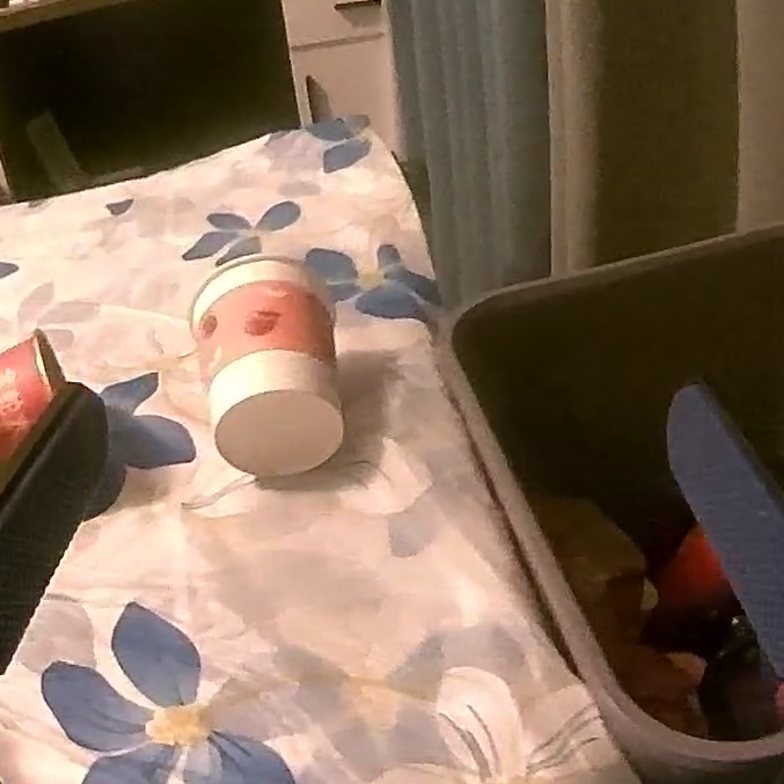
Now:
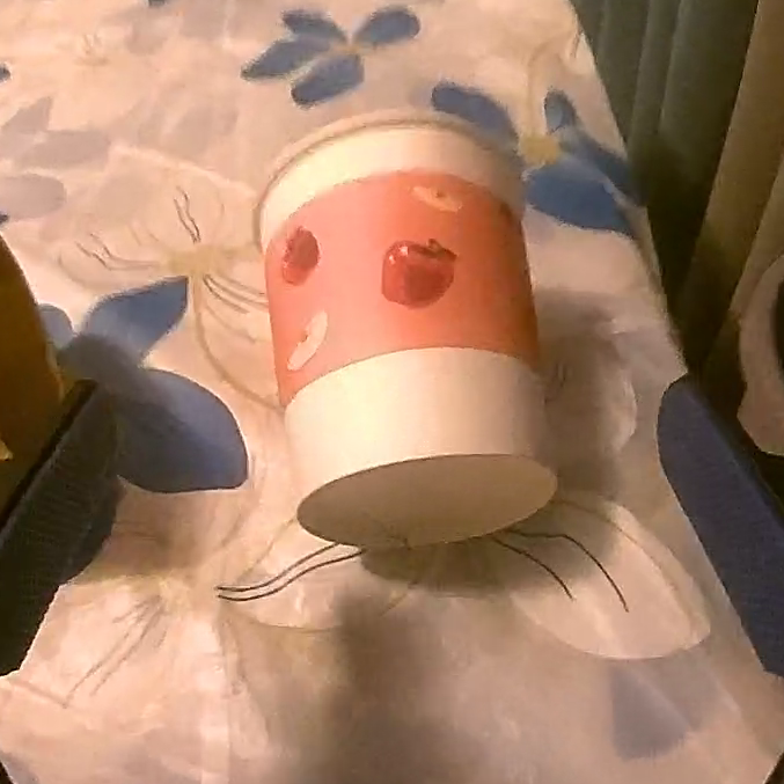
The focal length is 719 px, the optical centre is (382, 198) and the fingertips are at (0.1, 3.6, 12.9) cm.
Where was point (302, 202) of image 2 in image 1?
[210, 302]
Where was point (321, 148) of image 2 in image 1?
[219, 275]
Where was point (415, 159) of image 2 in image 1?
[265, 275]
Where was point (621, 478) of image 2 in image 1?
[390, 426]
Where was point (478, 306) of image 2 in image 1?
[291, 335]
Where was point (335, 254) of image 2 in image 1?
[224, 321]
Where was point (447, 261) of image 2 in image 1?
[274, 317]
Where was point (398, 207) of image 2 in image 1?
[254, 296]
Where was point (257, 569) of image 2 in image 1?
[201, 494]
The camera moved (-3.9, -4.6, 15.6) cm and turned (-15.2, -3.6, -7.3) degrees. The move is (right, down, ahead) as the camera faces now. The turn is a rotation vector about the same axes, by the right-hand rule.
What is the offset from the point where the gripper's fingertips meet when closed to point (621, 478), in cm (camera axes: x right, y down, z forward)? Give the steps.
Same point in image 1: (390, 426)
Lens distortion: large, but it has little effect on this depth
Corrected for the turn = (390, 426) rotated by (15.2, 3.6, 7.3) degrees = (418, 231)
Disparity in y = 231 − 478 = -247 px
Pixels from centre = 231 − 198 = 33 px
Depth = (focal length × move down − pixels from centre × move ahead) ÷ disparity = (719 × (-4.6) − 33 × 15.6) ÷ (-247) = (-3307.4 − 514.8) ÷ (-247) = -3822.2 ÷ (-247) = 15.5 cm
Right of the camera ≈ 5.7 cm
Down from the camera ≈ 6.7 cm
Offset = (right, down, depth) − fingertips = (5.7, 6.7, 15.5) − (0.1, 3.6, 12.9) = (5.6, 3.1, 2.6) cm
Between the fingers? no
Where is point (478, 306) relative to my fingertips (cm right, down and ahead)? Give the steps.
Same point in image 1: (291, 335)
Lens distortion: small
Corrected for the turn = (291, 335) rotated by (15.2, 3.6, 7.3) degrees = (333, 133)
Disparity in y = 133 − 306 = -173 px
Pixels from centre = 133 − 198 = -65 px
Depth = (focal length × move down − pixels from centre × move ahead) ÷ disparity = (719 × (-4.6) − (-65) × 15.6) ÷ (-173) = (-3307.4 − (-1014)) ÷ (-173) = -2293.4 ÷ (-173) = 13.3 cm
Right of the camera = (x − centre x) × depth ÷ focal length = (478 − 382) × 13.3 ÷ 719 = 1.8 cm
Down from the camera = (y − centre y) × depth ÷ focal length = (306 − 198) × 13.3 ÷ 719 = 2.0 cm
Offset = (right, down, depth) − fingertips = (1.8, 2.0, 13.3) − (0.1, 3.6, 12.9) = (1.7, -1.6, 0.4) cm
Between the fingers? maybe
